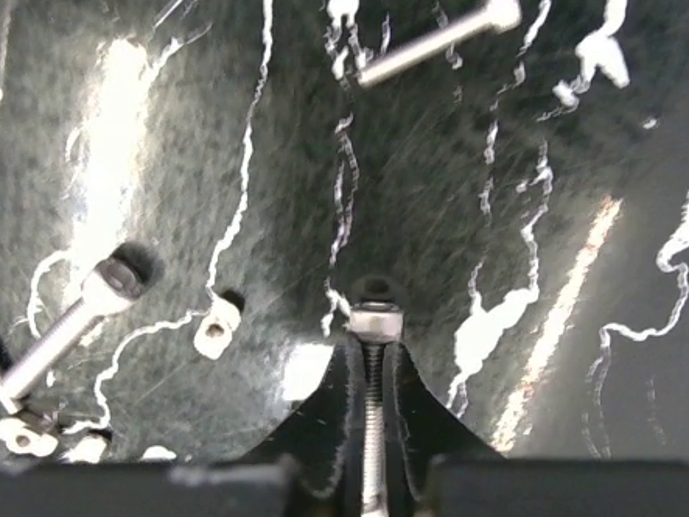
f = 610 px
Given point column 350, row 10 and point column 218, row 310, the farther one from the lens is point column 218, row 310.
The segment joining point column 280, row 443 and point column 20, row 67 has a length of 11 cm.
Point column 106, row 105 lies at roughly 14 cm from the camera.
